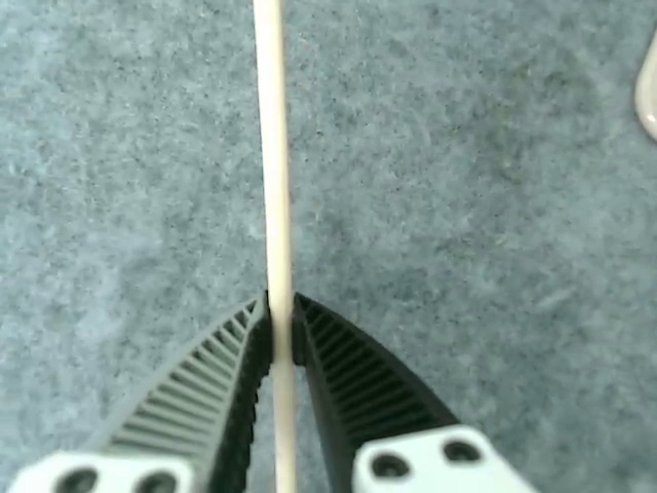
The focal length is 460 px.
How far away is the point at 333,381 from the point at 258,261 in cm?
6.2

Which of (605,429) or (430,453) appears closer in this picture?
(430,453)

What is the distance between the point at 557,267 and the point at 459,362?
0.148ft

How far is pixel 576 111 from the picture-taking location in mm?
156

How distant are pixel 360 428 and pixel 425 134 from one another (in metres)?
0.10

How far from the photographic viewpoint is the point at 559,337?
0.15m

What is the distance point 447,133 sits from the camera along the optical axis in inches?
6.06

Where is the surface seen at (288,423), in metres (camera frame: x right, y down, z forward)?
(-0.011, 0.048, 0.129)

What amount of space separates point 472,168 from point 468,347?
59 mm

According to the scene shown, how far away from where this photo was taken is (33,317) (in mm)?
145

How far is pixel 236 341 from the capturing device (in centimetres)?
10.6

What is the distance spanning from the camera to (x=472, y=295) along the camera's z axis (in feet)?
0.50

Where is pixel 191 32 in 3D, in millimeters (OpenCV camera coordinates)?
(-44, -70, 151)

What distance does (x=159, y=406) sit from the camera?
87mm

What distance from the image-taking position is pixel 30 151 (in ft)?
0.48

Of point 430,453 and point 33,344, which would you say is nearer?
point 430,453

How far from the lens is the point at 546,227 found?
154 millimetres

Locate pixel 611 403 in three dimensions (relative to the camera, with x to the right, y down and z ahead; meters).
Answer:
(0.092, 0.050, 0.152)

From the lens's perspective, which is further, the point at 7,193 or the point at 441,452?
the point at 7,193

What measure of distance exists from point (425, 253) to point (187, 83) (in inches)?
3.72

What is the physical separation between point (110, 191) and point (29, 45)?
5.5 centimetres
